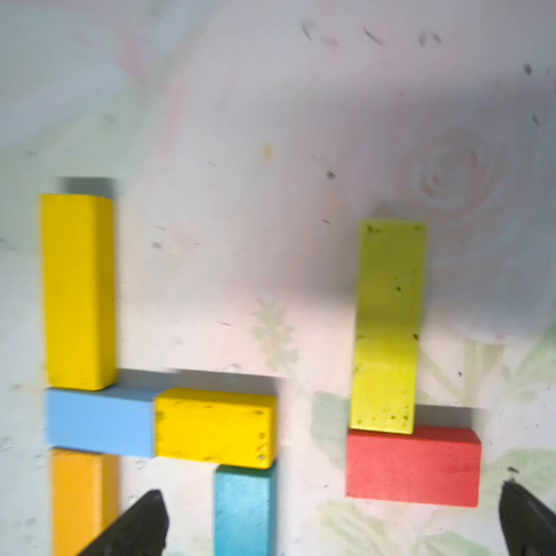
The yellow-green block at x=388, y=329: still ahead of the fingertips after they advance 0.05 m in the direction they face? yes
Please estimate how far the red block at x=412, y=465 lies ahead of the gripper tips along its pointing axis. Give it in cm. Roughly 4.5 cm.
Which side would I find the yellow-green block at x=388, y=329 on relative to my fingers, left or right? Right, no doubt.
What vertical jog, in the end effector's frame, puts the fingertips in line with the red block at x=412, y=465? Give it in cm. Move 4.2 cm down.
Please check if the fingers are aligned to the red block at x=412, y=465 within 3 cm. no
